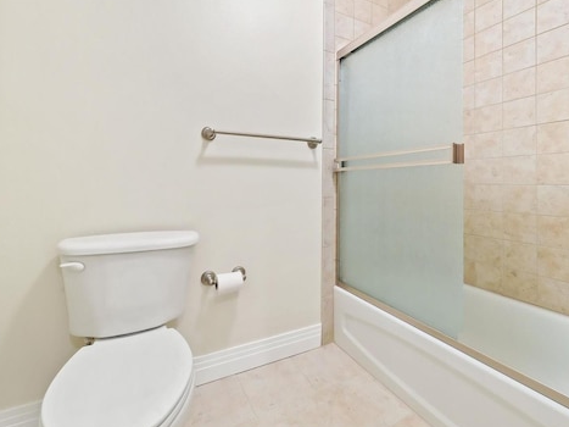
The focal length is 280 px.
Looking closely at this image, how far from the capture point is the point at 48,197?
1.03 meters

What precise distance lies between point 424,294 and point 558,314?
751 millimetres

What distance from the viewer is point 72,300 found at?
3.17ft

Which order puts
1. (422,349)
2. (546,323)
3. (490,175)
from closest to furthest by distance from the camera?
(422,349) → (546,323) → (490,175)

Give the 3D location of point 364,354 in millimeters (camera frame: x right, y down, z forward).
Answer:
(396, 684, 1364)

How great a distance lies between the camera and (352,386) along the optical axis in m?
1.25

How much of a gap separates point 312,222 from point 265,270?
1.16ft

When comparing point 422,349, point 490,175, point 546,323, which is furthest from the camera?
point 490,175

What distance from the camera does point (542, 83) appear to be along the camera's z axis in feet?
4.23

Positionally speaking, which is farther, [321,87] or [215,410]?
[321,87]

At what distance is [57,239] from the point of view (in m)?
1.04

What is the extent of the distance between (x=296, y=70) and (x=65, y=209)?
116 cm

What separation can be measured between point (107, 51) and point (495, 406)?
1767 mm

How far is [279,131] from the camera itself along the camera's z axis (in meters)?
1.39

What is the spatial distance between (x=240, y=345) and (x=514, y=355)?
1.28m

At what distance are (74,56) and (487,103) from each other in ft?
6.35

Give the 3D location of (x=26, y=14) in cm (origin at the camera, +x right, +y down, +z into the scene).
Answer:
(-85, -66, 99)

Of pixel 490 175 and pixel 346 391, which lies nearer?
pixel 346 391

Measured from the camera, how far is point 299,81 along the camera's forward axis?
1.43 meters

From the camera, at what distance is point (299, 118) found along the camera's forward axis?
144 centimetres

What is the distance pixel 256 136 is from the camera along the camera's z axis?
130cm

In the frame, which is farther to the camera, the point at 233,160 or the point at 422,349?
the point at 233,160

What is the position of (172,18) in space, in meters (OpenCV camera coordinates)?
(-0.45, -0.78, 1.17)
